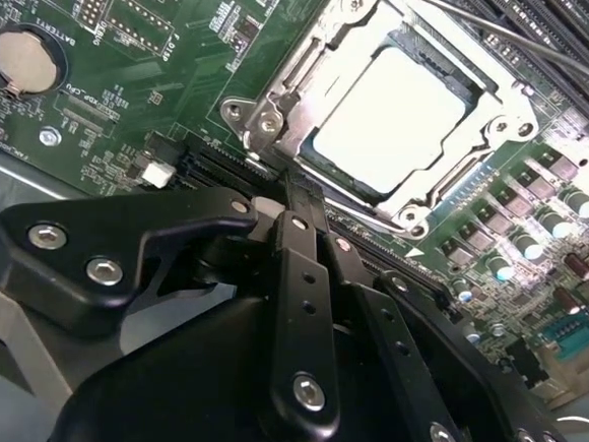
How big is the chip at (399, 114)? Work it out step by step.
Real size ≈ 4.4 cm
Edges: (352, 176), (432, 74)
Size in pixels = √((432 − 352)² + (176 − 74)²) = 130 px
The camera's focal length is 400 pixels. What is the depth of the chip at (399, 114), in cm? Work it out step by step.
Depth = focal length × real size / size in pixels = 400 × 4.4 / 130 = 13.5 cm
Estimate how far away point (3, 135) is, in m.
0.152
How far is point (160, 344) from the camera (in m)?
0.070
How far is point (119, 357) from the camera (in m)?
0.071
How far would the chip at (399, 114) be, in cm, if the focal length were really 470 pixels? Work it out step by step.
Depth = focal length × real size / size in pixels = 470 × 4.4 / 130 = 15.9 cm
